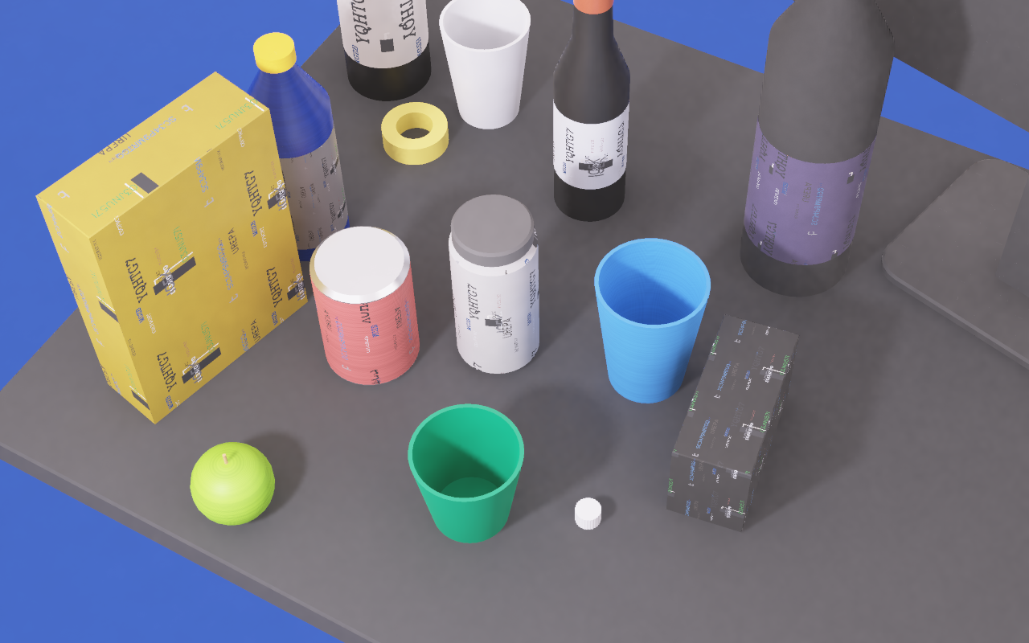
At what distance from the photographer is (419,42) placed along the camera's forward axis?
1.400 m

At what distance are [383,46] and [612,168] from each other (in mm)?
238

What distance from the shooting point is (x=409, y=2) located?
1.357 metres

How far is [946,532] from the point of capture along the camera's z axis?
3.782ft

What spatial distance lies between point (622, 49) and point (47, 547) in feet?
3.818

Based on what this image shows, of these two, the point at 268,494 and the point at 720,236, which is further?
the point at 720,236

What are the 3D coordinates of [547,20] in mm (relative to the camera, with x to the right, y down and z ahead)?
(31, -280, 1493)

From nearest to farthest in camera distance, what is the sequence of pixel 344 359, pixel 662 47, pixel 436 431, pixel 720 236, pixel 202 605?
pixel 436 431 → pixel 344 359 → pixel 720 236 → pixel 662 47 → pixel 202 605

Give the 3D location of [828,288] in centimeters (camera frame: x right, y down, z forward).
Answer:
(25.2, -2.7, 128.9)

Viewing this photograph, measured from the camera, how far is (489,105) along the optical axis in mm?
1382

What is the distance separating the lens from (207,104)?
1125mm

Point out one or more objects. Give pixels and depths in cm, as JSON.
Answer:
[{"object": "jar", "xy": [495, 283], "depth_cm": 115.2}]

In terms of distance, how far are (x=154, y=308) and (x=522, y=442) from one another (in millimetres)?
280

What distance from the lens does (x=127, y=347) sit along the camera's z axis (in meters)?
1.147

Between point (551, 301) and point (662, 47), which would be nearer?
point (551, 301)

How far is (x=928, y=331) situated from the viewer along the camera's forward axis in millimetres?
1263

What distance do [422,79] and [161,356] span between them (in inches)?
15.43

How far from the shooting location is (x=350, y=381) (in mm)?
1240
